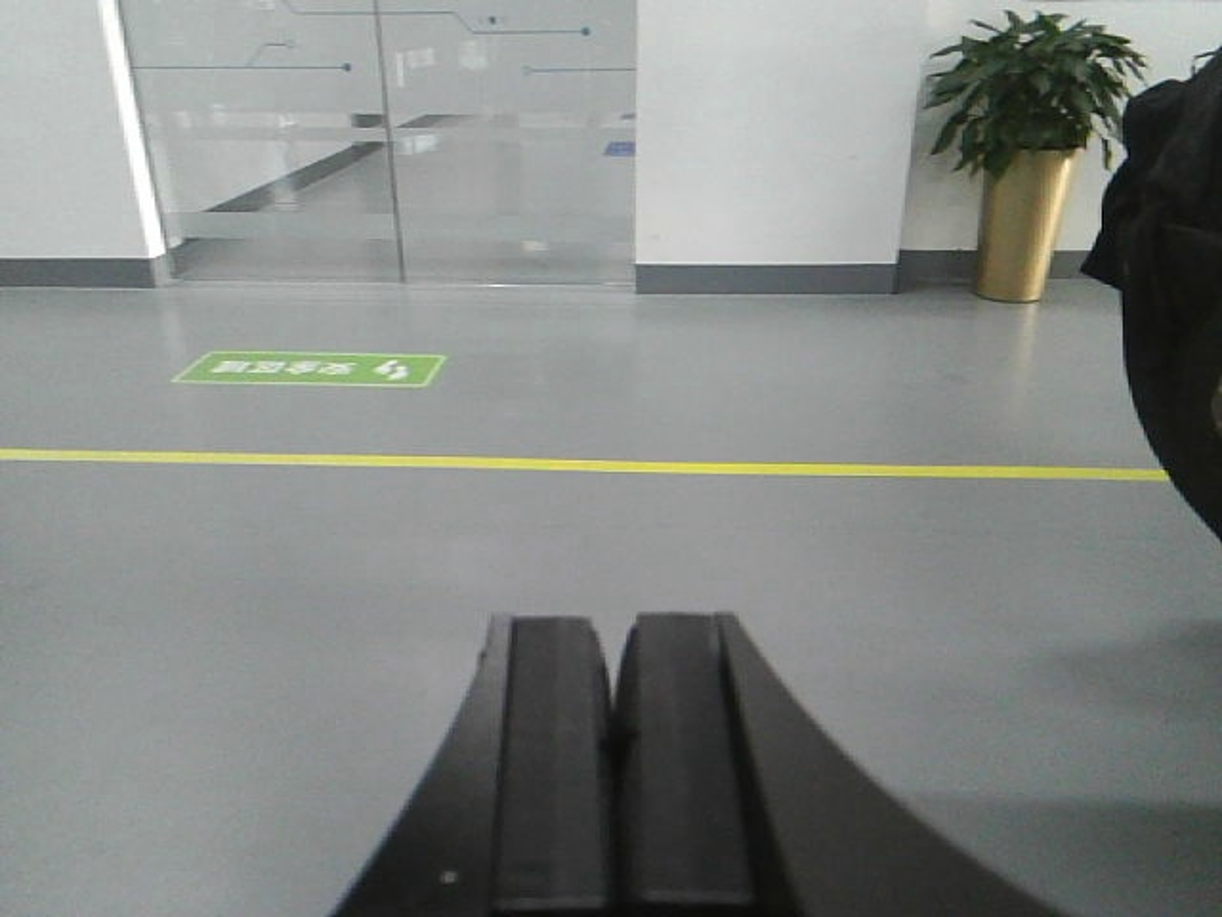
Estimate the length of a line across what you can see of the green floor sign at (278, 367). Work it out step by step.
Physical span ≈ 73.1 cm
Edge pixels: (192, 366), (438, 371)
Span in the image = √((438 - 192)² + (371 - 366)²) = 246 px
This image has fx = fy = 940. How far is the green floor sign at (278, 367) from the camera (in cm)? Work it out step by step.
Depth = focal length · physical span / span in the image = 940 · 73.1 / 246 = 279.3 cm
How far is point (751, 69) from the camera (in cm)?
313.1
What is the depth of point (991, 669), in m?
1.51
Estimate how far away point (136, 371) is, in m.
2.75
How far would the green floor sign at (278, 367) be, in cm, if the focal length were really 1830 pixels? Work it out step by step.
Depth = focal length · physical span / span in the image = 1830 · 73.1 / 246 = 543.8 cm
